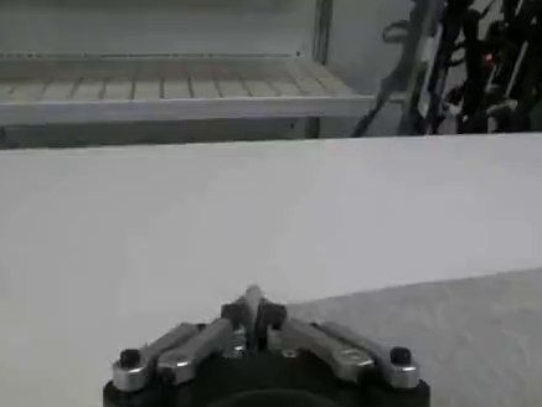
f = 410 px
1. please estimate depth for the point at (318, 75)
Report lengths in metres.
I'd say 0.88 metres.
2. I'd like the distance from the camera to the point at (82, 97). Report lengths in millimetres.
Approximately 704 millimetres.
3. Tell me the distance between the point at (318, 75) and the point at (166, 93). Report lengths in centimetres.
About 33 centimetres, straight-line.
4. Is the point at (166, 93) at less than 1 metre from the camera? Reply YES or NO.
YES
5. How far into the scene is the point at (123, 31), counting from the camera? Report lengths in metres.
Close to 1.00 metres.
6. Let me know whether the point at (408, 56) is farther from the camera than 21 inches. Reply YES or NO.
YES
